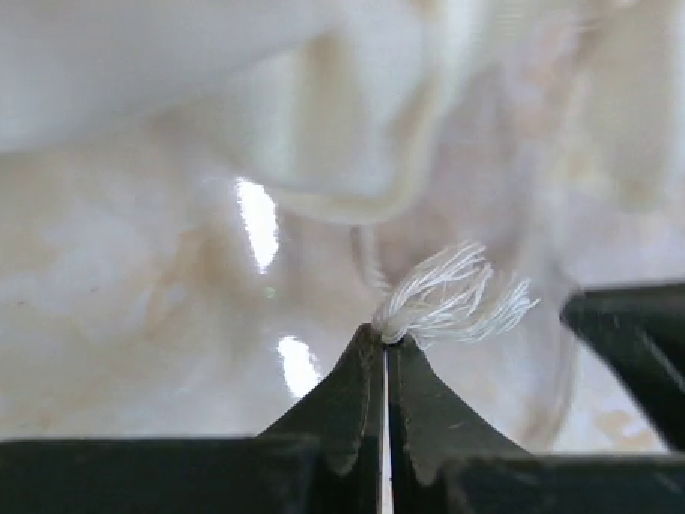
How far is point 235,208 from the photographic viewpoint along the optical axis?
184 mm

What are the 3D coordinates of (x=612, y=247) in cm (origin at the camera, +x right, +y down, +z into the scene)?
(12.8, -0.5, 27.0)

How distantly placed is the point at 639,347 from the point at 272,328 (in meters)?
0.13

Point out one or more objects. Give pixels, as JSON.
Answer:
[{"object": "white string", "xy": [454, 296]}]

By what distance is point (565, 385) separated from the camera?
0.26m

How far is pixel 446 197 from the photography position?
8.73 inches

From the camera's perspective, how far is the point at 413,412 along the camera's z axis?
8.7 cm

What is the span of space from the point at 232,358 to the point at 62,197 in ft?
0.22

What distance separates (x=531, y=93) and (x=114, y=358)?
18.4 cm

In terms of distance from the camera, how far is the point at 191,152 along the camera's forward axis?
0.18 meters

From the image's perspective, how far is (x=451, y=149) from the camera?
221mm

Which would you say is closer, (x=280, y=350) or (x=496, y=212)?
(x=280, y=350)

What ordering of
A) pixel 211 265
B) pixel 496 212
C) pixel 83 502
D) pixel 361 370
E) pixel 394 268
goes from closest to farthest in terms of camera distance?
pixel 83 502 → pixel 361 370 → pixel 211 265 → pixel 394 268 → pixel 496 212

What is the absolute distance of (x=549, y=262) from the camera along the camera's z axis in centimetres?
25.1

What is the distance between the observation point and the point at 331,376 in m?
0.11

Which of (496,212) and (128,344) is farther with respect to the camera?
(496,212)

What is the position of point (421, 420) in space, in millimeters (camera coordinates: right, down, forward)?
(11, 24, 84)

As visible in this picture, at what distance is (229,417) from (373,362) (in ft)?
0.30
